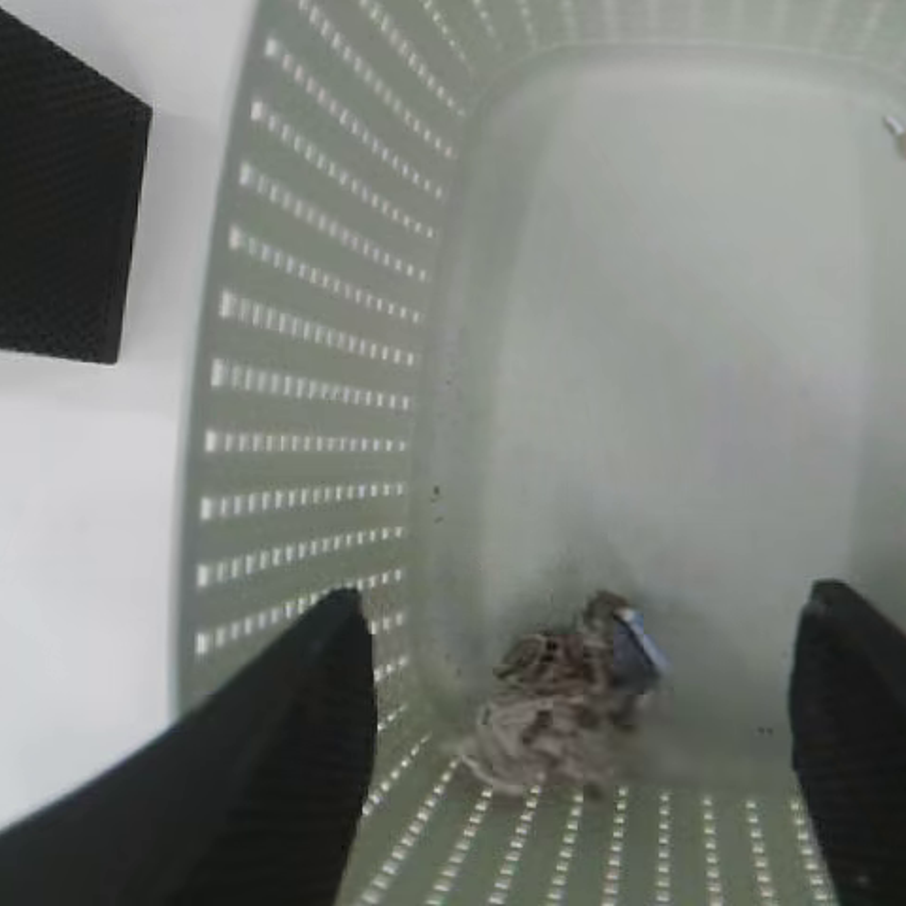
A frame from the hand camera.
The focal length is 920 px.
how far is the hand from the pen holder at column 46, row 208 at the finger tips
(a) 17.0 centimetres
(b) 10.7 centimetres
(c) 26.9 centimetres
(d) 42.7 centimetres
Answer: a
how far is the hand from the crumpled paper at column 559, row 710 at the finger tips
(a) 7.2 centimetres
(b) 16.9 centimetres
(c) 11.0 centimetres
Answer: c
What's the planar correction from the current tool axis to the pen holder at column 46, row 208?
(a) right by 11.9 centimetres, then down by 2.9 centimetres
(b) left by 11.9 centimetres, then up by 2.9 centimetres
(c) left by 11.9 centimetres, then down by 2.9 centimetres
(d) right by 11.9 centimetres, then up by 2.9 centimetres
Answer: b
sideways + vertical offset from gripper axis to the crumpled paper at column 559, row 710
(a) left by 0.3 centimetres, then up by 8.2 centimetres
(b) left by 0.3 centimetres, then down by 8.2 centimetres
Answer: b
